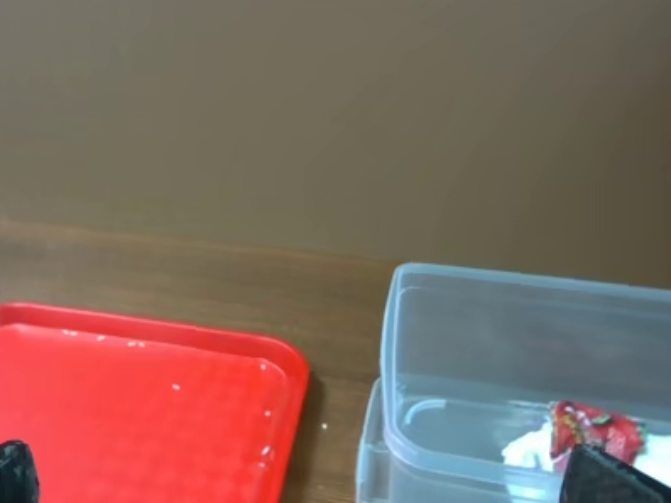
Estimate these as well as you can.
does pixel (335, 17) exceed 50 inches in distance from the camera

No

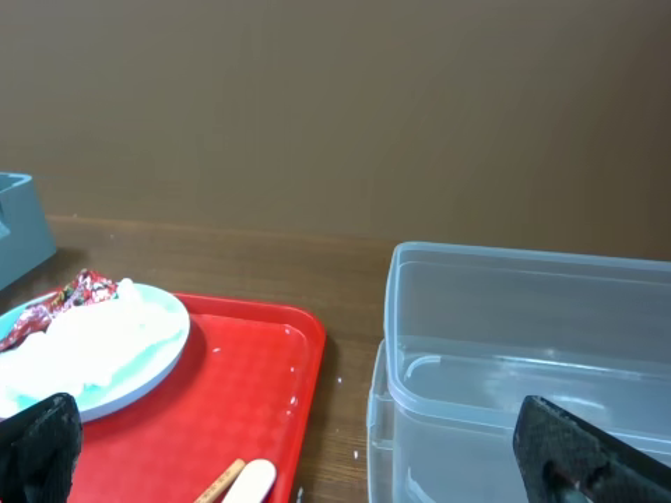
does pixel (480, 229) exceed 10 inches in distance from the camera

Yes

